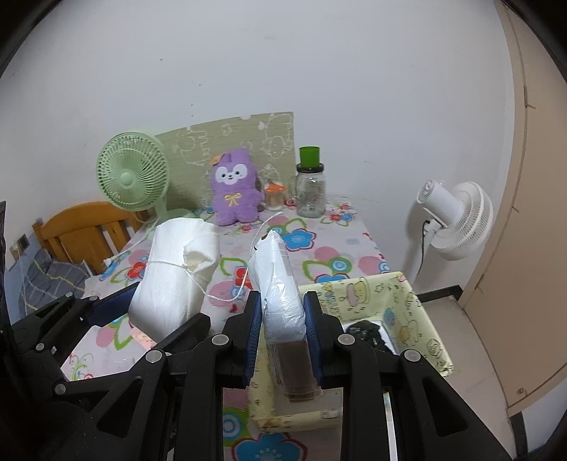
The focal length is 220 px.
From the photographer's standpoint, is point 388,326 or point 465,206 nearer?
point 388,326

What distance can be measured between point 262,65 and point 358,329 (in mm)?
662

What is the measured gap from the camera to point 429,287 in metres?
1.044

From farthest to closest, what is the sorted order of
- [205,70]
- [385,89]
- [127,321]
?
[385,89], [205,70], [127,321]

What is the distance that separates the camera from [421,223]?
76.7 cm

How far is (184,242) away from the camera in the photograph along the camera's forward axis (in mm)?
120

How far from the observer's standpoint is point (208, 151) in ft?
1.993

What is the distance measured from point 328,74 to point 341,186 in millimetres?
367

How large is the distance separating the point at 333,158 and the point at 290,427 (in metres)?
0.668

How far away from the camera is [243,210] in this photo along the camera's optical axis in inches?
22.45

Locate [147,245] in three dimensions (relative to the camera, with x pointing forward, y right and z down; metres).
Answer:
(0.544, -0.387, 0.006)

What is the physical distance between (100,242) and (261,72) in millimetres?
927

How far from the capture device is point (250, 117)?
1.826 feet

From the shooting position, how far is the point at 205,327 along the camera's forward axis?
0.400ft

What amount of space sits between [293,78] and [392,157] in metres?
0.404

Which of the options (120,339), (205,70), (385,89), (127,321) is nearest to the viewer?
(120,339)

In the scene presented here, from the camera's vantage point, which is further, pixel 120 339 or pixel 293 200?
pixel 293 200

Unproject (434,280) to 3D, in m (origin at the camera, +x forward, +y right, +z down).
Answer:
(1.009, 0.865, 0.213)

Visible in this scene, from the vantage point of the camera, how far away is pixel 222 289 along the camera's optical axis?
393 mm

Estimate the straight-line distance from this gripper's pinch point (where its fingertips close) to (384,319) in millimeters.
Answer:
223

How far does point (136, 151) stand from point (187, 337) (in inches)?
18.78

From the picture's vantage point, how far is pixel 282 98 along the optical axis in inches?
20.69

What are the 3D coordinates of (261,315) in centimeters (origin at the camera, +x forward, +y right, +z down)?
(11.1, -1.1, 3.8)

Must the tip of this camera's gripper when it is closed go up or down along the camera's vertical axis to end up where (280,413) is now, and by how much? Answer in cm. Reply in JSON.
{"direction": "down", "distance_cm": 16.5}

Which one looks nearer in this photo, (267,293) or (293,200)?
(267,293)

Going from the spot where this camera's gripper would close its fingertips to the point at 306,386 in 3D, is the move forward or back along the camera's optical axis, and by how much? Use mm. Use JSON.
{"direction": "back", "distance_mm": 33}

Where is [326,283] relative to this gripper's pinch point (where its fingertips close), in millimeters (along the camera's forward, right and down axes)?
(123, 51, 11)
